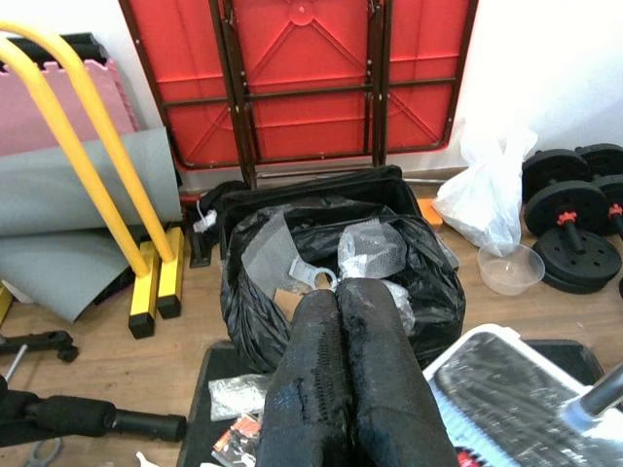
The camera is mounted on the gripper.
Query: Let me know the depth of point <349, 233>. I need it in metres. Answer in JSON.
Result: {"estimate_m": 0.891}
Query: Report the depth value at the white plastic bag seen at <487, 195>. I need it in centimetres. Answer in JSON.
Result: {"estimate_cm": 114.6}
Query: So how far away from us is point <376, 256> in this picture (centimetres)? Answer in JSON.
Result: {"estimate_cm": 91.4}
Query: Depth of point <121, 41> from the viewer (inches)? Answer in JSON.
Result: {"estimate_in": 41.0}
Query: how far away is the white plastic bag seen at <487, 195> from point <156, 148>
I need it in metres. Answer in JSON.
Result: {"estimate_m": 0.933}
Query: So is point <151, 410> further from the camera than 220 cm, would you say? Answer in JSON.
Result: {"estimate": false}
